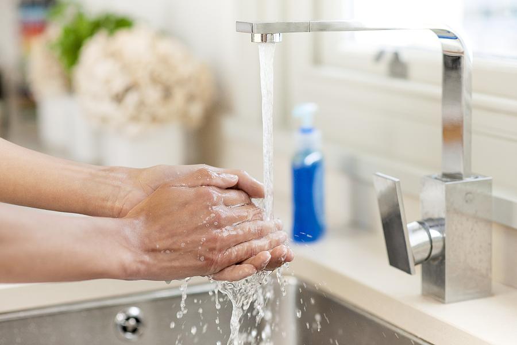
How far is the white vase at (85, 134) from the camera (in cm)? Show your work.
Endpoints: (75, 99), (76, 159)
Physical size ≈ 9.3 cm
Size in pixels = √((76 − 75)² + (159 − 99)²) = 60 px
Focal length ≈ 1360 px
Distance = focal length × physical size ÷ size in pixels = 1360 × 9.3 ÷ 60 = 210.8 cm
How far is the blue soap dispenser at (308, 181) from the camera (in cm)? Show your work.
Endpoints: (307, 102), (308, 242)
Physical size ≈ 15.9 cm
Size in pixels = √((308 − 307)² + (242 − 102)²) = 140 px
Distance = focal length × physical size ÷ size in pixels = 1360 × 15.9 ÷ 140 = 154.5 cm
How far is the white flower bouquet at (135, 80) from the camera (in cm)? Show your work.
Endpoints: (72, 80), (214, 80)
Physical size ≈ 18.4 cm
Size in pixels = 214 − 72 = 142 px
Distance = focal length × physical size ÷ size in pixels = 1360 × 18.4 ÷ 142 = 176.2 cm
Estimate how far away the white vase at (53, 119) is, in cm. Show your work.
Endpoints: (54, 96), (53, 149)
Physical size ≈ 8.8 cm
Size in pixels = √((54 − 53)² + (149 − 96)²) = 53 px
Distance = focal length × physical size ÷ size in pixels = 1360 × 8.8 ÷ 53 = 225.8 cm
